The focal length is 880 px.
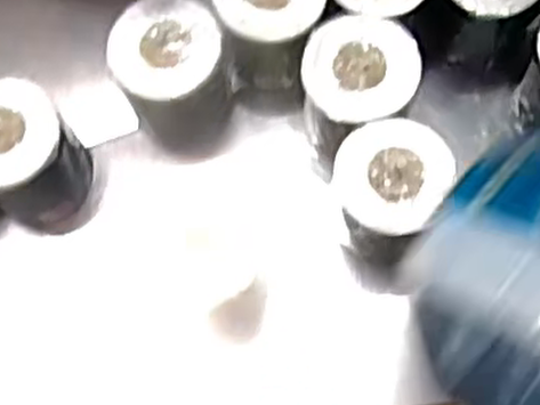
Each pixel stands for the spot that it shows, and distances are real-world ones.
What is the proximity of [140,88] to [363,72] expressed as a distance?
7.05 inches

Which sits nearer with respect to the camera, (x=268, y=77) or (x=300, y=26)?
(x=300, y=26)

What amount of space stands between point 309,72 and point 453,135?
0.761ft

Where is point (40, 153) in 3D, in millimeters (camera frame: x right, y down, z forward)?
(-184, -39, 700)

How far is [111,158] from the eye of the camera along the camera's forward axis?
813 mm

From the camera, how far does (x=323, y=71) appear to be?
2.308ft

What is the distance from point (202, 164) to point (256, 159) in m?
0.051

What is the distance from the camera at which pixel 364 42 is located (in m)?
0.703

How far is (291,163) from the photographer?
32.77 inches

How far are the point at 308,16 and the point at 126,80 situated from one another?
15.7 centimetres

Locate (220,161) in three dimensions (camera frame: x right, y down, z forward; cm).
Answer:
(-4.7, -3.9, 83.3)

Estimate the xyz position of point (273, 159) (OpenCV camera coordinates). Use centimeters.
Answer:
(0.3, -4.1, 83.2)

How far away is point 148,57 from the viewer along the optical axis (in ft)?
2.342

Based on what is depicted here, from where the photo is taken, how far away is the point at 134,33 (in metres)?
0.717

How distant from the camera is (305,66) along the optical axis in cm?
70.6

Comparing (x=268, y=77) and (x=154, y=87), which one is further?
(x=268, y=77)

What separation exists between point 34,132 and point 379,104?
276 millimetres

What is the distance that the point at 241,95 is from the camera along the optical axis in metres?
0.820

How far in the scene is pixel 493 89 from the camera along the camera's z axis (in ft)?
2.807
